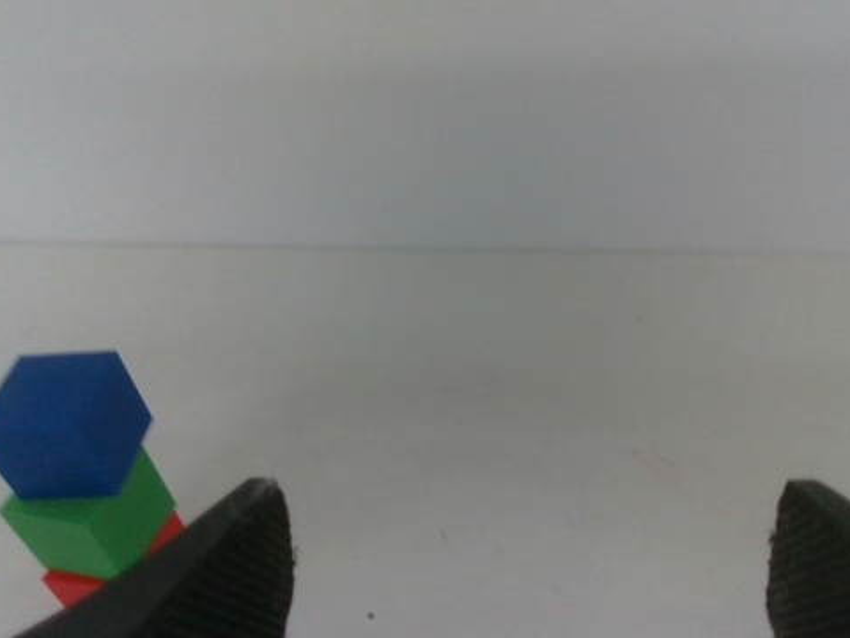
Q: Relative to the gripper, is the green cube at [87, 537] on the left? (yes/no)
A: yes
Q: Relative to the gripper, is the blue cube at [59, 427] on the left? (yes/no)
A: yes
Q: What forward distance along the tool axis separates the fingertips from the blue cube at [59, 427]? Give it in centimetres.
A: 21.8 cm
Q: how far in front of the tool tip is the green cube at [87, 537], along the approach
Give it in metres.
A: 0.215 m
